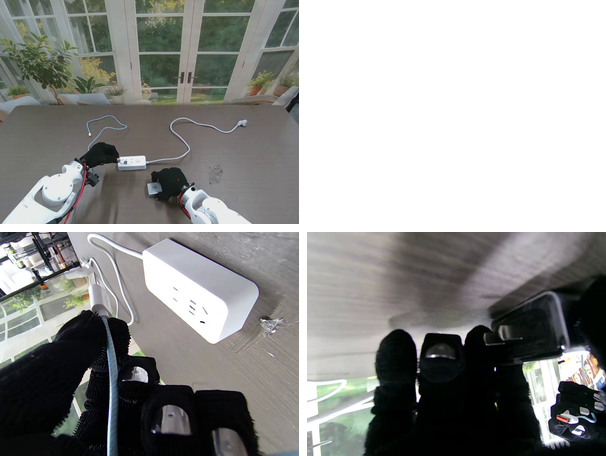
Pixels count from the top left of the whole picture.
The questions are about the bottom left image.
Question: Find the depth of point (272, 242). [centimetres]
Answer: Roughly 10.7 cm.

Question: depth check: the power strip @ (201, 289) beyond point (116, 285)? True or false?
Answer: false

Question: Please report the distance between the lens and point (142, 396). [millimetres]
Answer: That's 81 mm.

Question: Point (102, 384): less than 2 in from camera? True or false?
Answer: false

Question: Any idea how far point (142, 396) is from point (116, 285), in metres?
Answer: It comes to 0.441 m.

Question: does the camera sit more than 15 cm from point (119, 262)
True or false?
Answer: true

